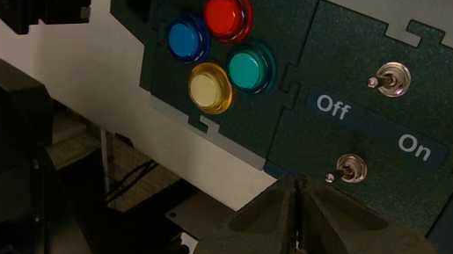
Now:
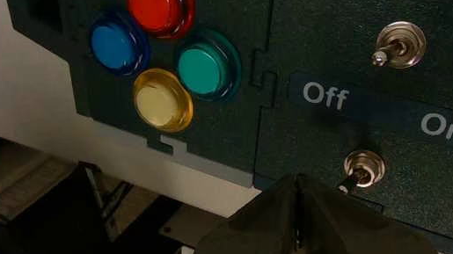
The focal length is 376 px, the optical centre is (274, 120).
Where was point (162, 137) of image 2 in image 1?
[201, 117]
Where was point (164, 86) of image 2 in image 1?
[214, 77]
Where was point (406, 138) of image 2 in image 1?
[386, 150]
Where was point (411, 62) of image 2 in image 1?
[398, 93]
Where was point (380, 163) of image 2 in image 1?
[364, 167]
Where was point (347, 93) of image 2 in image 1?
[349, 108]
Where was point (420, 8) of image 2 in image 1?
[410, 55]
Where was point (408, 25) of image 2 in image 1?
[400, 66]
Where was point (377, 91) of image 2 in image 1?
[371, 111]
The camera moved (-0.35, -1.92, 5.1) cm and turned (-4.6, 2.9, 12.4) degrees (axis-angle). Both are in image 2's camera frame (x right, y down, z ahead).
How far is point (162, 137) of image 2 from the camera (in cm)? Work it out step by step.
Same point in image 1: (201, 117)
Lens distortion: small
Without the rotation = (201, 117) rotated by (4.6, -2.9, -12.4) degrees = (179, 105)
Parallax in y = 105 - 137 = -32 px
Pixels from centre = 105 - 120 = -15 px
Depth = (focal length * move down - pixels from centre * move ahead) / parallax = (376 * (-1.92) - (-15) * 5.1) / (-32) = (-721.92 - (-76.5)) / (-32) = -645.42 / (-32) = 20.2 cm
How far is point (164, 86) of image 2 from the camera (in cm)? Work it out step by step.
Same point in image 1: (214, 77)
Lens distortion: small
Without the rotation = (214, 77) rotated by (4.6, -2.9, -12.4) degrees = (182, 62)
Parallax in y = 62 - 86 = -24 px
Pixels from centre = 62 - 120 = -58 px
Depth = (focal length * move down - pixels from centre * move ahead) / parallax = (376 * (-1.92) - (-58) * 5.1) / (-24) = (-721.92 - (-295.8)) / (-24) = -426.12 / (-24) = 17.8 cm
